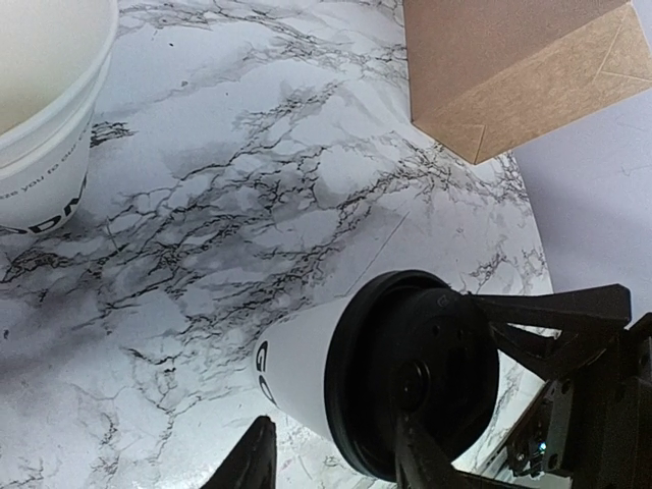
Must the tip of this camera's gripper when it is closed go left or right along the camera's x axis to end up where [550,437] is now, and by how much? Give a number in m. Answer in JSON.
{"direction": "right", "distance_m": 0.108}

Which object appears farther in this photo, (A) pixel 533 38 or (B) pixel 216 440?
(A) pixel 533 38

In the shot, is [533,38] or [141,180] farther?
[533,38]

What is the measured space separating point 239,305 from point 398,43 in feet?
1.25

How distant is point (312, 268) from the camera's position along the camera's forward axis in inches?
9.62

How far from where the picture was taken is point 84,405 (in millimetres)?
141

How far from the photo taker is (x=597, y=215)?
0.47m

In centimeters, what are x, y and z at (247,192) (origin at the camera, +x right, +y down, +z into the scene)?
(-5.8, -4.0, 22.7)

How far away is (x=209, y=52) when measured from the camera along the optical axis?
229 mm

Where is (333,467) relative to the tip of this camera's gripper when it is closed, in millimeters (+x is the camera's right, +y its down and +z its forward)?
(0, 104, 125)

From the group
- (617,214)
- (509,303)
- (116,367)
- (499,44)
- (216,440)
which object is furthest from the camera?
(617,214)

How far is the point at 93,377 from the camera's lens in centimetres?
14.8

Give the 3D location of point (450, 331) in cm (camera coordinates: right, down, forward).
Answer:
(4.5, 3.0, 12.3)

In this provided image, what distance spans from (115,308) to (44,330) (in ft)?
0.15

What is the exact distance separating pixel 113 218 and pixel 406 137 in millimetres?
285

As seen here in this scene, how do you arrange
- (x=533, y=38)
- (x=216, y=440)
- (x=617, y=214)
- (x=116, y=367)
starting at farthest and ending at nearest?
(x=617, y=214), (x=533, y=38), (x=216, y=440), (x=116, y=367)

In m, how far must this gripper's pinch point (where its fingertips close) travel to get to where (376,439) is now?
0.02

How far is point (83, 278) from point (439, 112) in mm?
342

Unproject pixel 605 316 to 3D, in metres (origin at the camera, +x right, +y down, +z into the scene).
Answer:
(0.112, 0.027, 0.109)

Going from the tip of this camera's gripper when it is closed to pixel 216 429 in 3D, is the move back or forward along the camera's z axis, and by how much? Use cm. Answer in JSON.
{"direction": "forward", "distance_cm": 8.8}

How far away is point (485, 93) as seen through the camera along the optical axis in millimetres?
288

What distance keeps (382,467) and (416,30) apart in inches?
18.69

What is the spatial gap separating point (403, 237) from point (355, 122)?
0.377 ft

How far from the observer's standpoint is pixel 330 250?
0.841 ft

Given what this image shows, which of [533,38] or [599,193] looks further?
[599,193]

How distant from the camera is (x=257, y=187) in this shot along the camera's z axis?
0.23 metres

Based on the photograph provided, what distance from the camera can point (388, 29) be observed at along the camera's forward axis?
383 millimetres
